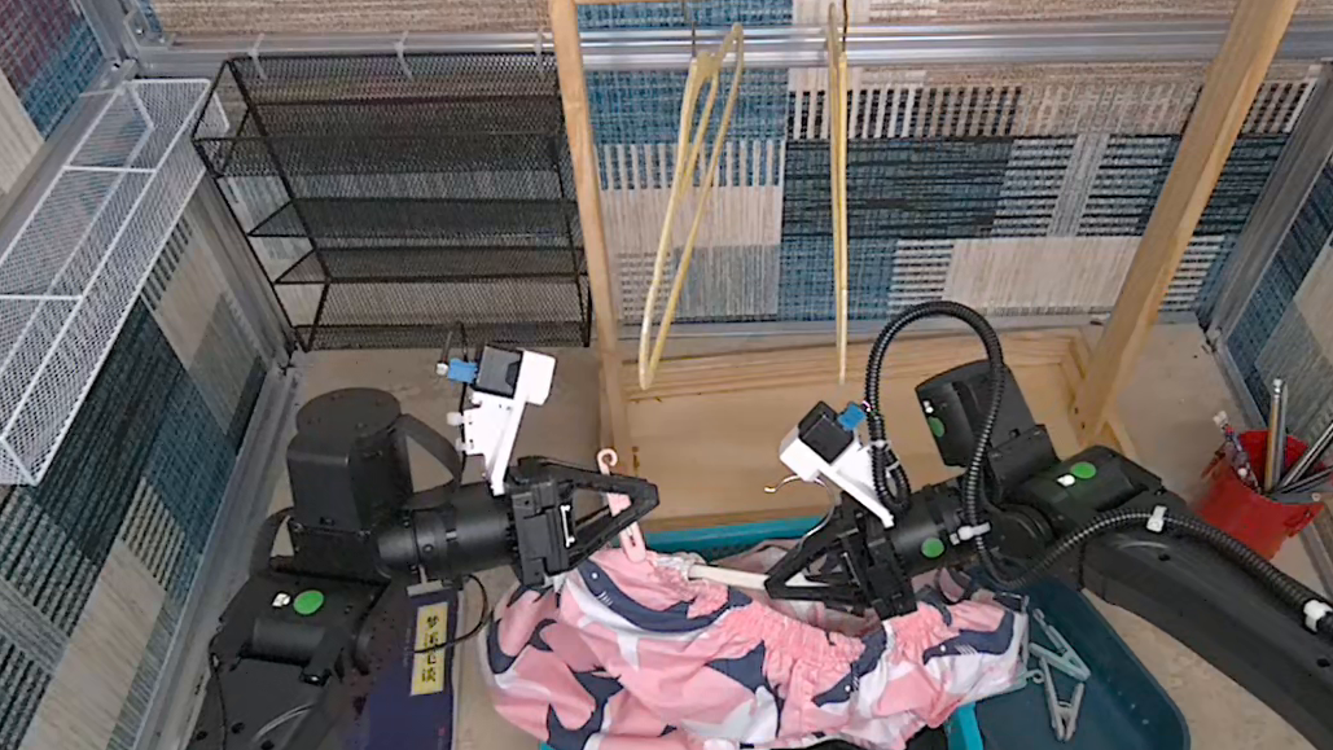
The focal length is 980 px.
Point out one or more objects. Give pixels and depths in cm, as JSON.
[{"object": "white clothespin", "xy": [1065, 714], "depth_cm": 89.8}, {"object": "yellow hanger of beige shorts", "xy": [688, 202], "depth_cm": 113.5}, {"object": "mint clothespin", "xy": [1056, 649], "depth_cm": 94.1}, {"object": "black wire shelf rack", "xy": [391, 201], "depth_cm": 111.6}]
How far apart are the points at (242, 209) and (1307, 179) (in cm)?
118.6
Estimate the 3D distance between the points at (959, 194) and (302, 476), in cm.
83.9
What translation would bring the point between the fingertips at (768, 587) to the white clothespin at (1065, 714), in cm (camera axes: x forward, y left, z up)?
16.3, -28.0, -14.3
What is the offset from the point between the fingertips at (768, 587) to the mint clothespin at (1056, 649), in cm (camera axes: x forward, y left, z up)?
20.5, -28.7, -9.4
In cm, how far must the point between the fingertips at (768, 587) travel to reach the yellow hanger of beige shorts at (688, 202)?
55.4
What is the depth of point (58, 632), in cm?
84.9
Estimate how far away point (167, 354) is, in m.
1.03
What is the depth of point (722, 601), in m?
0.74
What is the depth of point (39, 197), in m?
0.80
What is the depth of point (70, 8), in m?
0.89
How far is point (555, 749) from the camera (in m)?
0.78
